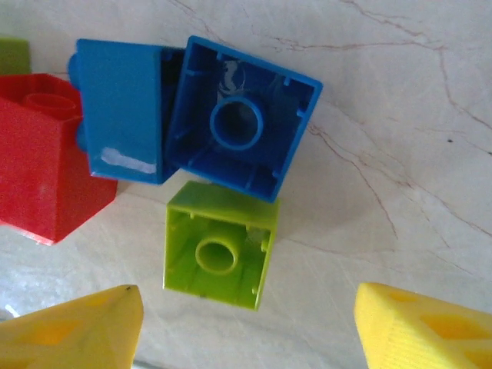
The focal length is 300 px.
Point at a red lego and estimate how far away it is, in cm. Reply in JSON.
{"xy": [37, 175], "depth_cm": 7.8}
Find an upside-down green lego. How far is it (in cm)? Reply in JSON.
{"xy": [220, 246], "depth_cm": 9.6}
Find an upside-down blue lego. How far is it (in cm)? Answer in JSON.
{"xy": [243, 127], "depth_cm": 8.9}
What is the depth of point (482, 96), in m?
0.080
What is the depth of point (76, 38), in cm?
9.4
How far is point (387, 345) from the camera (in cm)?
7.3
